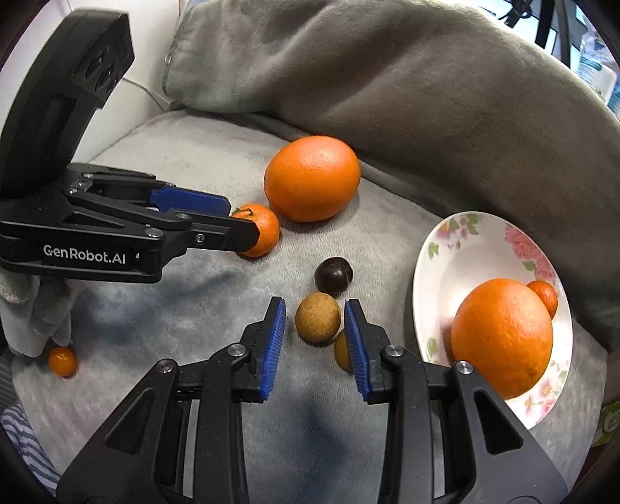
Query: From the camera's point of view, how much farther is the spot at pixel x=197, y=152 than the spot at pixel x=350, y=333 (inches)? Tell me briefly.
Result: by 5.6 inches
Query: distance from camera to the spot at pixel x=219, y=217 (inches)? Tell me briefly.
Result: It's 4.5 inches away.
Query: How far does the camera sit from the spot at pixel x=376, y=385 (inches)? Tell me briefly.
Result: The depth is 2.5 inches.
Query: Estimate depth: the spot at pixel x=402, y=226. I need it in inches. Tell me briefly.
Result: 7.5 inches, roughly.
Query: Checking: how far is the spot at pixel x=433, y=256 from my camera right now (inches)? Tell me briefly.
Result: The spot at pixel x=433, y=256 sits about 5.7 inches away.
Query: how far away is the spot at pixel x=253, y=249 from the camera in this shot
I need it in inches. Tell me briefly.
Result: Its depth is about 6.0 inches.
Query: Judging from the image, how far is the spot at pixel x=402, y=226 from the spot at pixel x=350, y=333 (inches)? Tell me briefly.
Result: I get 4.9 inches.
